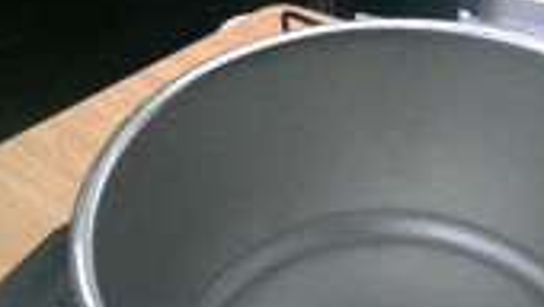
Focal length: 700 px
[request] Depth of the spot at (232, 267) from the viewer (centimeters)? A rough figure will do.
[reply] 11 cm
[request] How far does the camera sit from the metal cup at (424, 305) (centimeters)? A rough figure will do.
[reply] 13 cm
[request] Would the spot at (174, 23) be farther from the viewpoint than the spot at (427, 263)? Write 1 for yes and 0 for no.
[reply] 1
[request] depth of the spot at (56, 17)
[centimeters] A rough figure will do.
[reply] 134 cm
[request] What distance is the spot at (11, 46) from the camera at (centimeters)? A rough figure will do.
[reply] 130 cm
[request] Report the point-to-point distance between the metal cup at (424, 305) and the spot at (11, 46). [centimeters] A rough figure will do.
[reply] 128 cm
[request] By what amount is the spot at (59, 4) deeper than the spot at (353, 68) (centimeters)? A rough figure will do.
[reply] 123 cm
